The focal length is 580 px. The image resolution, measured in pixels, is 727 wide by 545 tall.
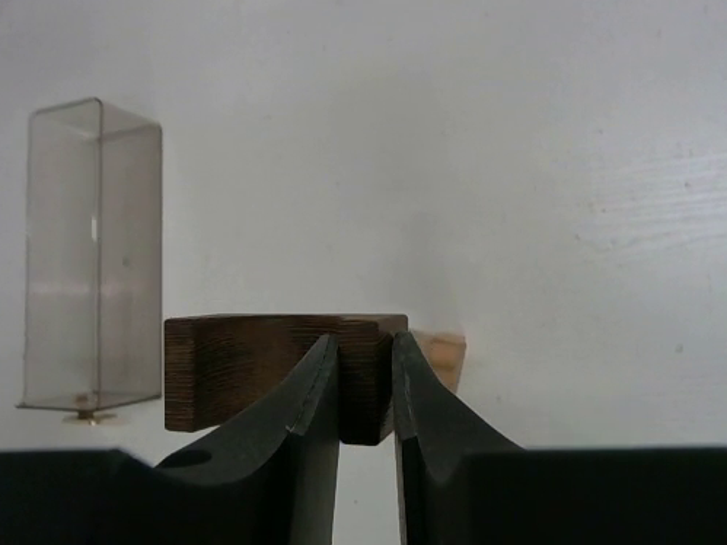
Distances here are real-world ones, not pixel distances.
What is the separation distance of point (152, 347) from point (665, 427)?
37.1 cm

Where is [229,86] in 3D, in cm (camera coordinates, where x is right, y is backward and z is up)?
(-10.4, -44.9, 14.4)

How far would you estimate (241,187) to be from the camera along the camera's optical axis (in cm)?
43.8

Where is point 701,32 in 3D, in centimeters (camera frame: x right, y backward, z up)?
(19.0, -31.1, 13.5)

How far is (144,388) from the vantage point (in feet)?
1.531

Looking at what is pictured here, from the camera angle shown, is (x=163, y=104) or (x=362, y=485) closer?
(x=362, y=485)

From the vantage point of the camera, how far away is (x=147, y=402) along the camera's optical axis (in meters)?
0.465

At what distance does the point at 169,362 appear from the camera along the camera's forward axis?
0.517ft

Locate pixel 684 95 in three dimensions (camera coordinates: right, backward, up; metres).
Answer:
(0.180, -0.313, 0.100)

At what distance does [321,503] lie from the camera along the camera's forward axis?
96 mm

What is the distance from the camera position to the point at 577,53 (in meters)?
0.339

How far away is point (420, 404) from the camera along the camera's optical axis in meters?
0.095

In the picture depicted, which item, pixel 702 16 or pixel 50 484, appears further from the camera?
pixel 702 16

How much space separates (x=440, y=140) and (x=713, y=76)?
0.159 m

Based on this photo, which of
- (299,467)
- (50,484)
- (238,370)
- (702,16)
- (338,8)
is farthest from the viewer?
(338,8)

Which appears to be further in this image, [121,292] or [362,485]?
[121,292]

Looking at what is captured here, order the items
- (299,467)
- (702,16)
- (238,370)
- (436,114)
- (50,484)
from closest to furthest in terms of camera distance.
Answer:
1. (50,484)
2. (299,467)
3. (238,370)
4. (702,16)
5. (436,114)

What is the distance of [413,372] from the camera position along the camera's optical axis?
0.111m

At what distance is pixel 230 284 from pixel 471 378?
0.635ft

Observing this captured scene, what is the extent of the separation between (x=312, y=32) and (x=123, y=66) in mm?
186

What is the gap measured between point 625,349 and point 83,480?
0.330 m

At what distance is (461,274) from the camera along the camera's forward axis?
1.188 feet

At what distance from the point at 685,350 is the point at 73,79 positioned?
0.534 meters
